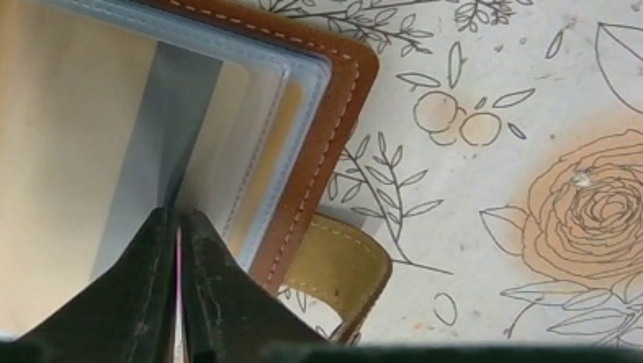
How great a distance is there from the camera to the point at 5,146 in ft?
0.45

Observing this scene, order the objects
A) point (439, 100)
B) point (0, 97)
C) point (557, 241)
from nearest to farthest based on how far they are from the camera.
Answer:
point (0, 97) < point (439, 100) < point (557, 241)

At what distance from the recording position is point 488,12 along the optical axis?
142mm

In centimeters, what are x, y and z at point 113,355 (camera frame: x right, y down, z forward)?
(-2.2, 1.9, 7.4)

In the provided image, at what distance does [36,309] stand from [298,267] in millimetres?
62

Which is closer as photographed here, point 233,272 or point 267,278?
point 233,272

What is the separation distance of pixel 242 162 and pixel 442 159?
4.4cm

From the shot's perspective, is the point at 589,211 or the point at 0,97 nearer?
the point at 0,97

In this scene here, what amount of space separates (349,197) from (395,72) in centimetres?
3.1

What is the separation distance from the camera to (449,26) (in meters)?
0.14

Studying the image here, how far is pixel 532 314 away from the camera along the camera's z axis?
185 mm

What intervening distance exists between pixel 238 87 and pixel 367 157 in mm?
36

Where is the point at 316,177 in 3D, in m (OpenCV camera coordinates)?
(-0.002, -0.001, 0.152)

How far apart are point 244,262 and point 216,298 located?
64 millimetres

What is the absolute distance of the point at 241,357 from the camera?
0.08 meters

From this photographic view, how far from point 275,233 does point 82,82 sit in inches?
2.11

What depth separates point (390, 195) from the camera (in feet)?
0.53

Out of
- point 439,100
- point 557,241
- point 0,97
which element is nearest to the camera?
point 0,97

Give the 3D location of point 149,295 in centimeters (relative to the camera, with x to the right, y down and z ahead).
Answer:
(-2.4, 1.6, 9.6)

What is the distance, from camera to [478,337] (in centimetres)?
18.8

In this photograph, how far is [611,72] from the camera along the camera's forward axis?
152mm

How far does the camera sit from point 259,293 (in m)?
0.10

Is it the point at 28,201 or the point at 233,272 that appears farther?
the point at 28,201
